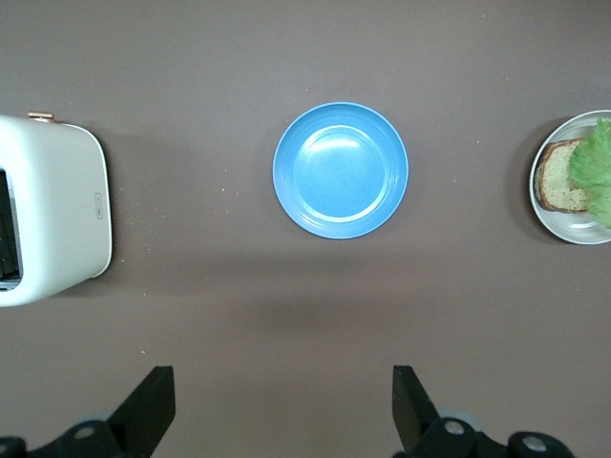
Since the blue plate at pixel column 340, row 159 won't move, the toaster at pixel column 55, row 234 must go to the right in the image to meet it.
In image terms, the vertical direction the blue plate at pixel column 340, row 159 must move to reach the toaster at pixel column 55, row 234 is down.
